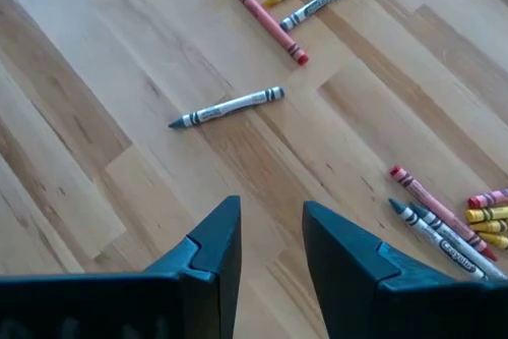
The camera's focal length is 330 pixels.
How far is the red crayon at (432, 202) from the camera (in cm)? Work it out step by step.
True span ~ 9.2 cm
Opposite edges: (392, 168), (496, 258)
Span in the image = sqrt((496 - 392)**2 + (258 - 168)**2) = 138 px
Distance from the camera = focal length * true span / span in the image = 330 * 9.2 / 138 = 22.0 cm
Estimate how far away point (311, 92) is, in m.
0.26
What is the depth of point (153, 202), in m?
0.25
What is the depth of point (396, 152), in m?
0.25
